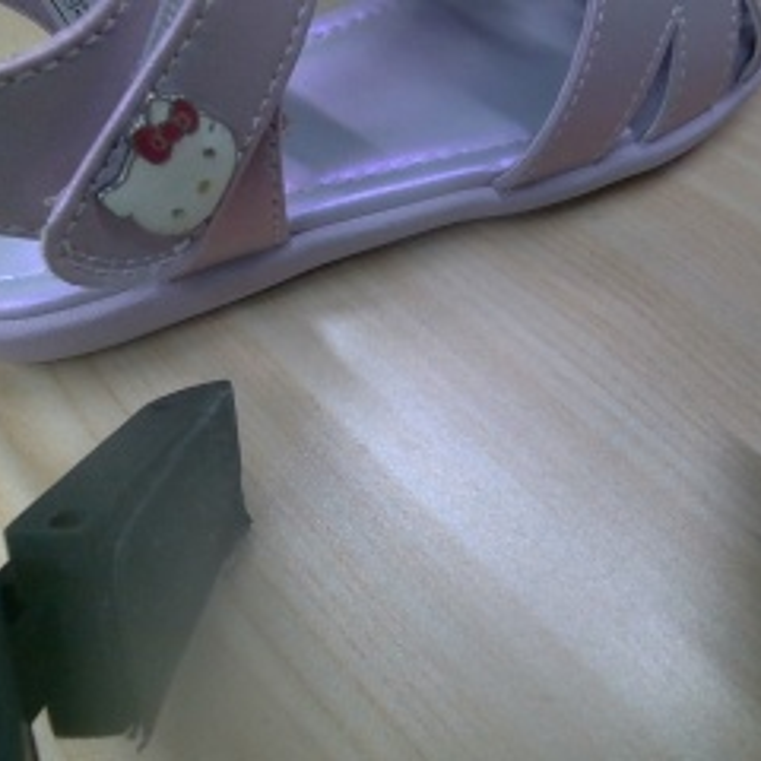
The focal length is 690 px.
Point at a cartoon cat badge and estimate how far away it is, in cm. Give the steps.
Position in the image: (166, 191)
Endpoints: (146, 226), (202, 115)
Size in pixels = sqrt((202 - 146)**2 + (226 - 115)**2) = 124 px
Physical size ~ 1.4 cm
Depth = focal length * physical size / size in pixels = 690 * 1.4 / 124 = 7.8 cm
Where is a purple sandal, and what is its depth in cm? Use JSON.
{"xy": [115, 179], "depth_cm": 7.6}
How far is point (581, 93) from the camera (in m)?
0.10
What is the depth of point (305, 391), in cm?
11.3
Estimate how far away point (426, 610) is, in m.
0.10
